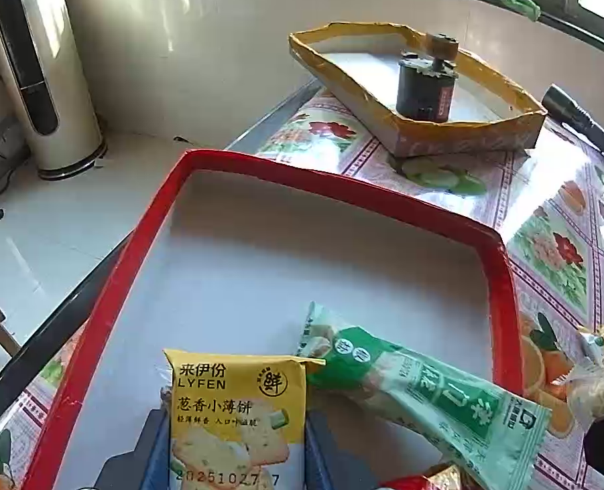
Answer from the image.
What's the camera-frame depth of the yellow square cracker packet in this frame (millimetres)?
about 99 millimetres
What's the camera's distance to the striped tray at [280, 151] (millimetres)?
striped tray not visible
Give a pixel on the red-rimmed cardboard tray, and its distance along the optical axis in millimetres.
[476, 236], 224 millimetres
